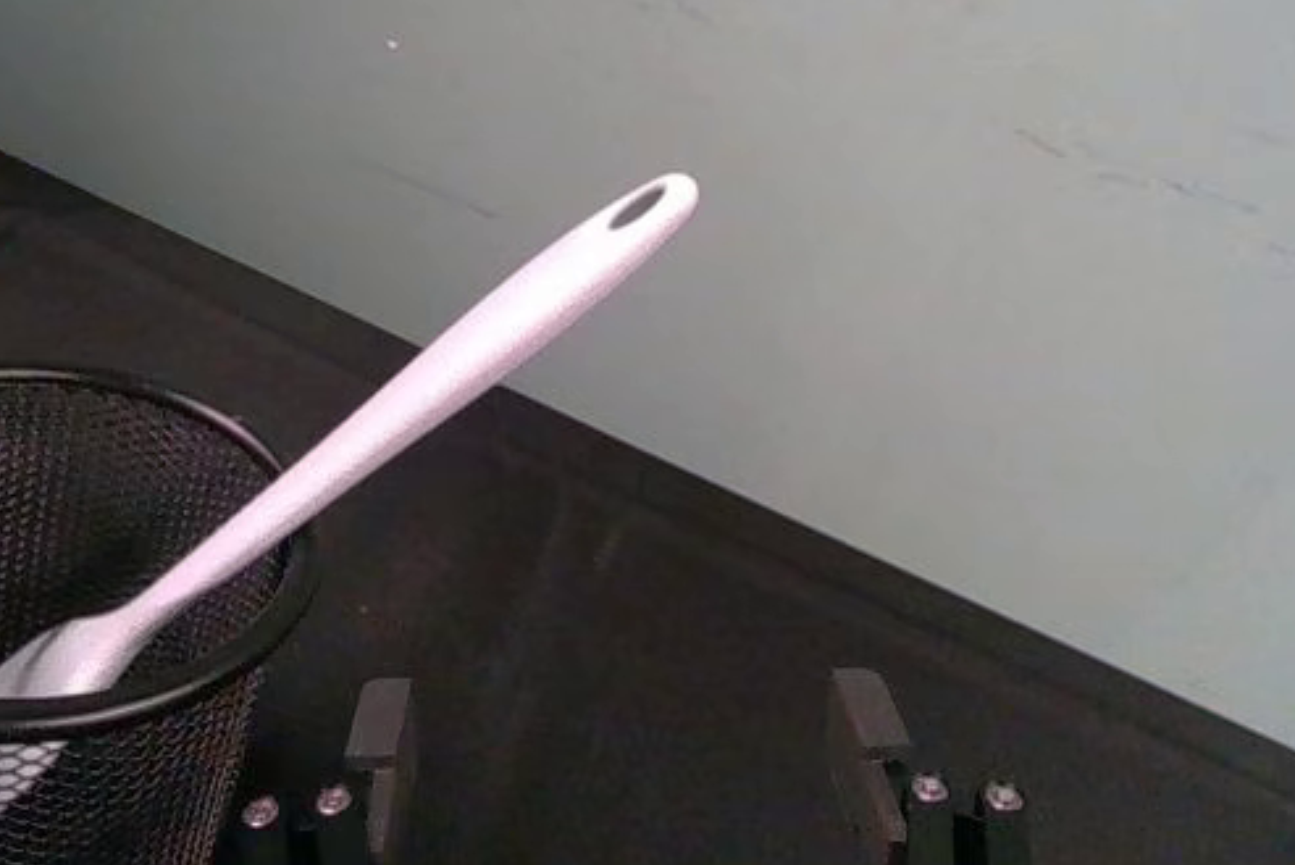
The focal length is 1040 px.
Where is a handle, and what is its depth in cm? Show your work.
Position in the image: (594, 258)
Edges: (138, 626), (689, 180)
Span in pixels = √((689 - 138)² + (626 - 180)²) = 709 px
Physical span ≈ 12.8 cm
Depth = focal length × physical span / span in pixels = 1040 × 12.8 / 709 = 18.8 cm
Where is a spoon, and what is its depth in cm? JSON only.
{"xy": [87, 653], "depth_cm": 18.9}
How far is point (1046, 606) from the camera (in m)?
0.76
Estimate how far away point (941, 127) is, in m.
0.66
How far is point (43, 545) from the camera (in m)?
0.22
